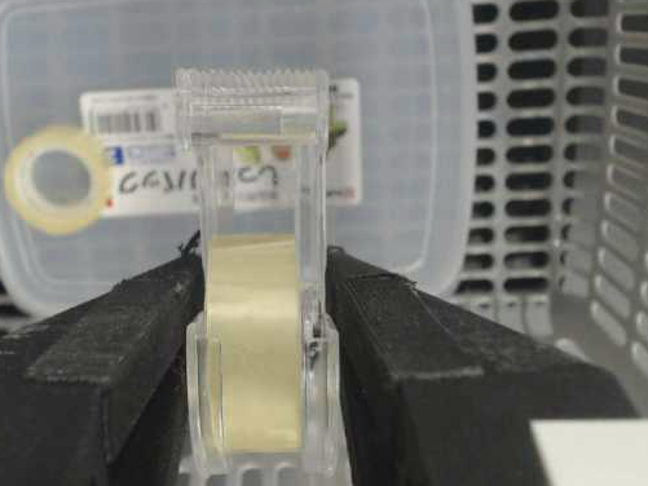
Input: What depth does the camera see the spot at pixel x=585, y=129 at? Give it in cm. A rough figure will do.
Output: Its depth is about 42 centimeters.
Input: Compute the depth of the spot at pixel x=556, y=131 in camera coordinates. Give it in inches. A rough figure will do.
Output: About 17 inches.
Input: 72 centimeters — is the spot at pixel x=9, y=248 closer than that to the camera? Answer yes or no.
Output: yes
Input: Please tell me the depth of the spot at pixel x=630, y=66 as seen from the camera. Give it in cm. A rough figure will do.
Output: The depth is 38 centimeters.
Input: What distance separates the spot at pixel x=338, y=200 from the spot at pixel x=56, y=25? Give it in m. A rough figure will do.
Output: About 0.14 meters, straight-line.
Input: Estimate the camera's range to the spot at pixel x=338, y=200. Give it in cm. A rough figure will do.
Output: It's roughly 35 centimeters from the lens.
